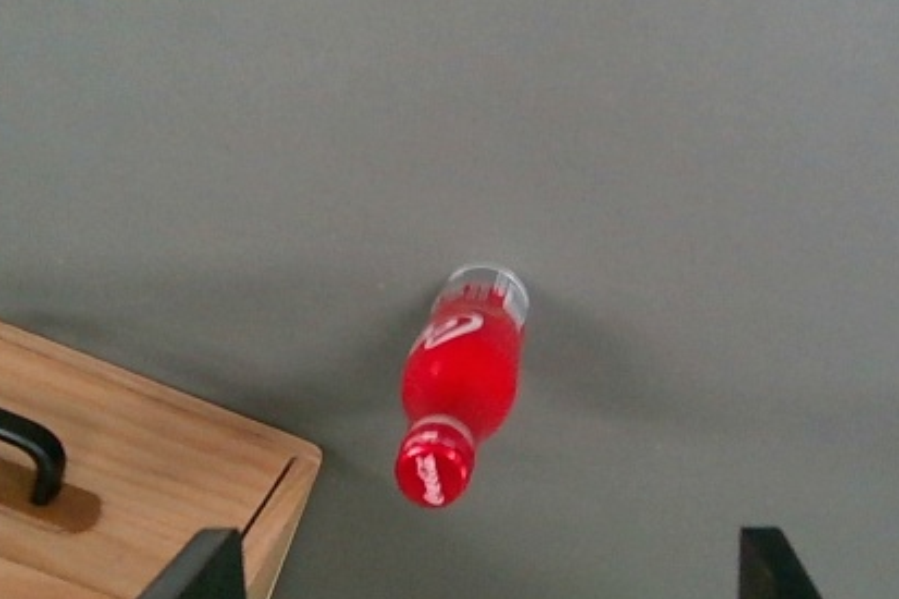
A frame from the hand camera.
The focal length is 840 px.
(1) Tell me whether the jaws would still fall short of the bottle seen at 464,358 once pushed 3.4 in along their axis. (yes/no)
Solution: yes
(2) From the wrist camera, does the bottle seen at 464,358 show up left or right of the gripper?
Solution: left
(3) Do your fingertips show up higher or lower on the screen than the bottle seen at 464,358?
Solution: lower
